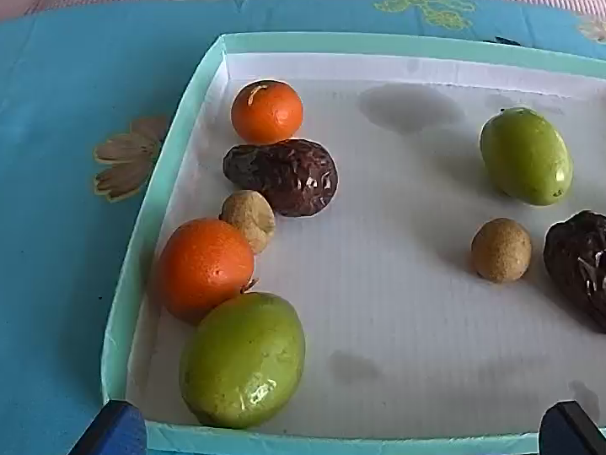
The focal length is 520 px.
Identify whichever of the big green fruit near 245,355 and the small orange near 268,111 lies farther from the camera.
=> the small orange
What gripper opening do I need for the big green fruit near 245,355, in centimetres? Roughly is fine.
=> 4 centimetres
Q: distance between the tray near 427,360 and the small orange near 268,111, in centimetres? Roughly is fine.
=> 14 centimetres
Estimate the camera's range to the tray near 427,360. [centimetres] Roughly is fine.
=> 19 centimetres
